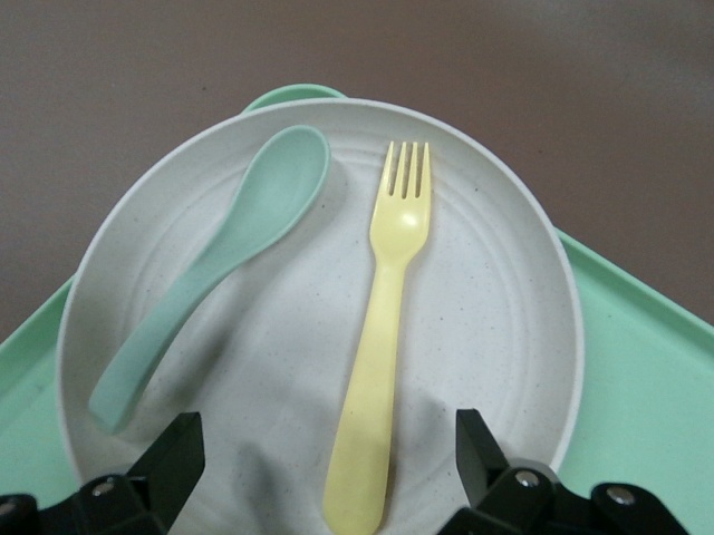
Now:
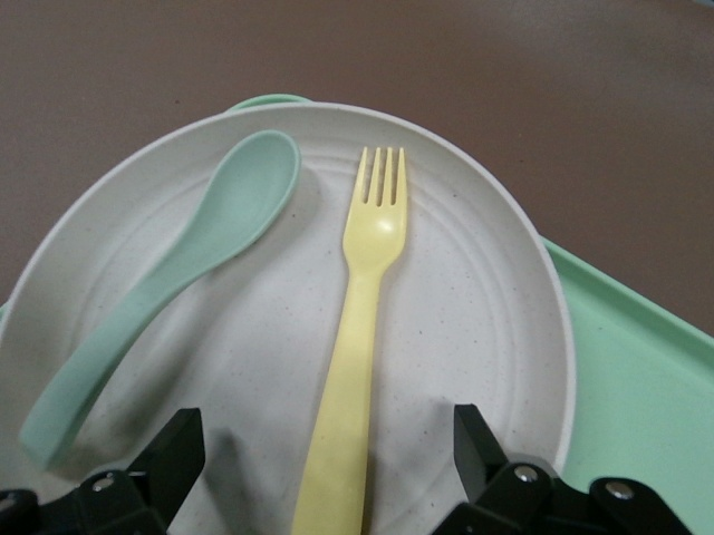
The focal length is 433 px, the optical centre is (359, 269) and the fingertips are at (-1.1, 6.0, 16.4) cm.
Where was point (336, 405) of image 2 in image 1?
[364, 383]
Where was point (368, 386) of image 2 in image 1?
[393, 367]
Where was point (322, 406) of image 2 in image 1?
[351, 384]
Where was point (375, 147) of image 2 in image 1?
[401, 142]
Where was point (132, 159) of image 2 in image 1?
[174, 154]
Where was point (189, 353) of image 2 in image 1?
[228, 334]
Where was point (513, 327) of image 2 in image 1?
[528, 315]
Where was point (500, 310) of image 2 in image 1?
[516, 299]
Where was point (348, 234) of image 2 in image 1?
[375, 225]
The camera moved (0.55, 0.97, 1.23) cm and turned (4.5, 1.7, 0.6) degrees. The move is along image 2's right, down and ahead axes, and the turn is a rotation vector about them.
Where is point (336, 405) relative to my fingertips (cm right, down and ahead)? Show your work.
In image 1: (364, 383)
Lens distortion: small
Corrected for the turn = (364, 383) rotated by (-4.5, -1.7, -0.6) degrees = (353, 420)
Shift in x = 353 - 336 = 17 px
Pixels from centre = 353 - 359 = -6 px
Depth = (focal length × move right - pixels from centre × move ahead) / shift = (433 × 0.55 - (-6) × 1.23) / 17 = (238.15 - (-7.38)) / 17 = 245.53 / 17 = 14.4 cm
Right of the camera = (x - centre x) × depth / focal length = (336 - 359) × 14.4 / 433 = -0.8 cm
Down from the camera = (y - centre y) × depth / focal length = (405 - 269) × 14.4 / 433 = 4.5 cm
From the fingertips = (right, down, depth) - fingertips = (-0.8, 4.5, 14.4) - (-1.1, 6.0, 16.4) = (0.3, -1.5, -2.0) cm
Between the fingers? maybe
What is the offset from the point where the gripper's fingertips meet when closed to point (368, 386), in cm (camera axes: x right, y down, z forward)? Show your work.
In image 1: (393, 367)
Lens distortion: small
Corrected for the turn = (393, 367) rotated by (-4.5, -1.7, -0.6) degrees = (382, 403)
Shift in y = 403 - 386 = 17 px
Pixels from centre = 403 - 269 = 134 px
Depth = (focal length × move down - pixels from centre × move ahead) / shift = (433 × 0.97 - 134 × 1.23) / 17 = (420.01 - 164.82) / 17 = 255.19 / 17 = 15.0 cm
Right of the camera = (x - centre x) × depth / focal length = (368 - 359) × 15.0 / 433 = 0.3 cm
Down from the camera = (y - centre y) × depth / focal length = (386 - 269) × 15.0 / 433 = 4.1 cm
From the fingertips = (right, down, depth) - fingertips = (0.3, 4.1, 15.0) - (-1.1, 6.0, 16.4) = (1.4, -1.9, -1.4) cm
Between the fingers? no
